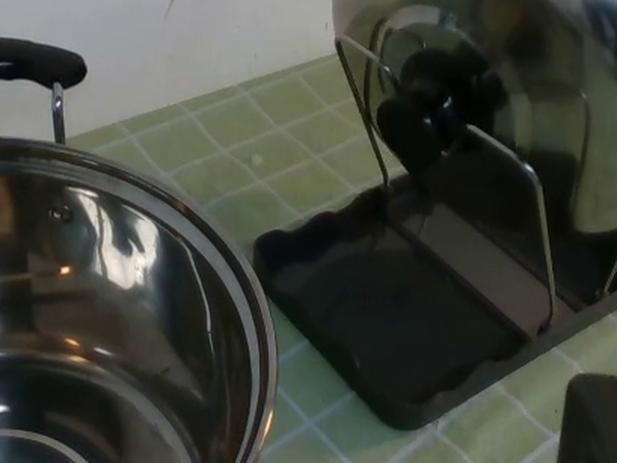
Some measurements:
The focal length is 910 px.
1. Of the lid at [528, 64] and the spot at pixel [88, 36], which lies nearer to the camera?
The lid at [528, 64].
2. Where in the image do you see a rack, and how far from the camera (in cm)?
[394, 318], 54.4 cm
3. Q: distance between the spot at pixel [124, 104] and the spot at pixel [208, 14] (cm)?
8.6 cm.
4. Give me the depth of the spot at pixel [9, 237]. (Unit: cm)
42.5 cm.
